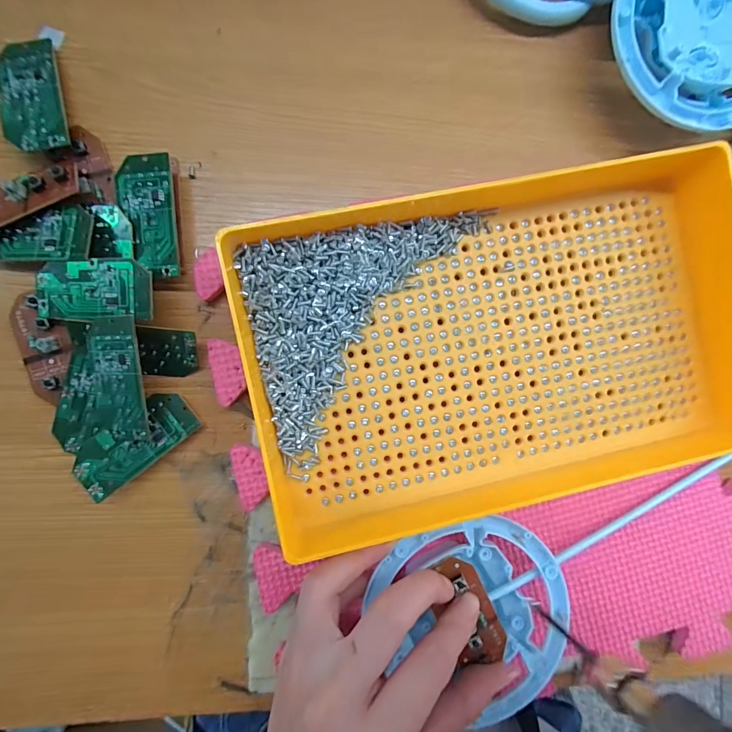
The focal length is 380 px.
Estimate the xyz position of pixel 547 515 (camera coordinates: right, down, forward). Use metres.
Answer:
(0.103, 0.085, 0.213)

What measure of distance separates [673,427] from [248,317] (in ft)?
0.773

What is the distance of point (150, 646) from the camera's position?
0.202m

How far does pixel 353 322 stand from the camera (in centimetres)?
18.7

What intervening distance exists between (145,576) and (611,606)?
0.855 ft

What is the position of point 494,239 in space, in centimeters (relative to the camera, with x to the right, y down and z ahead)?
(6.8, -6.7, 19.9)

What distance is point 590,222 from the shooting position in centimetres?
20.3

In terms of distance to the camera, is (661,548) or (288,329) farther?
(661,548)

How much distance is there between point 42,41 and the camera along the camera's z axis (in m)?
0.192

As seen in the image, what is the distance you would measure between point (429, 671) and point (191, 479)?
0.480ft

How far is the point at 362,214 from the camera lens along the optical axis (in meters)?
0.181

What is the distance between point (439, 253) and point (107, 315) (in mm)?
167

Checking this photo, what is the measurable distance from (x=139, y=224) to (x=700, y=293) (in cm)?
29.7

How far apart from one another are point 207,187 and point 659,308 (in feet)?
0.839

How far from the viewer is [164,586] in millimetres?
203

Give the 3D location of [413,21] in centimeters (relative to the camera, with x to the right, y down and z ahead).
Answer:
(2.7, -19.4, 21.2)

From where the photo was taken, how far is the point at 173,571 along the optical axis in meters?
0.204

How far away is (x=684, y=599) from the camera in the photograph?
0.717 feet

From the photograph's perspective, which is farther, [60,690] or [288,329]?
[60,690]

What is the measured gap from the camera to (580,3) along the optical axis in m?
0.210
